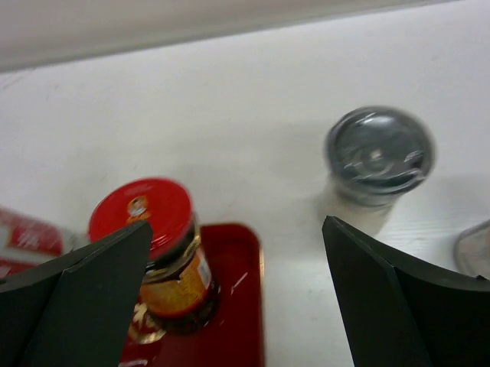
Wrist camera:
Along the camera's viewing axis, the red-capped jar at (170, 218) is 18 cm out.
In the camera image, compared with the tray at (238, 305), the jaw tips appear higher.
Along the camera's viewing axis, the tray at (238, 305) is 29 cm out.
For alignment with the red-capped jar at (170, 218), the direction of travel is left.
